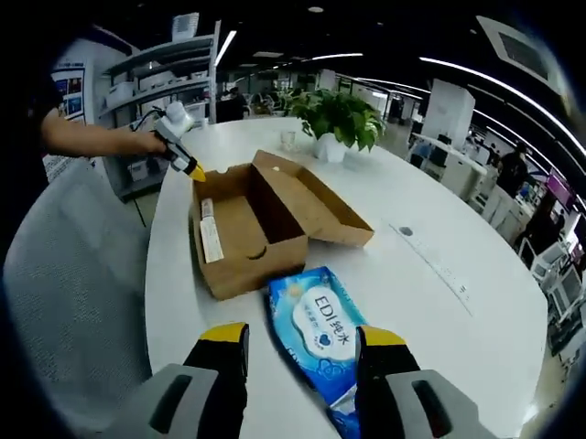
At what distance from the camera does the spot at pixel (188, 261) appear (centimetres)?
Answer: The depth is 32.2 cm.
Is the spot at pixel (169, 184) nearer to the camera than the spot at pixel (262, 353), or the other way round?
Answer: Pretty sure it's the spot at pixel (262, 353).
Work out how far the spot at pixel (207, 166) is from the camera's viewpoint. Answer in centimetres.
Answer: Roughly 63.2 cm from the viewpoint.
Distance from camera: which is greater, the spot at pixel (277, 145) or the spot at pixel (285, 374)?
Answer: The spot at pixel (277, 145) is the farther one.
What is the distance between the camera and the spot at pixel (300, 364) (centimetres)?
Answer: Somewhere near 19.0 cm.
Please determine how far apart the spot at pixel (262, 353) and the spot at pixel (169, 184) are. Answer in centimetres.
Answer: It's about 60.6 cm.
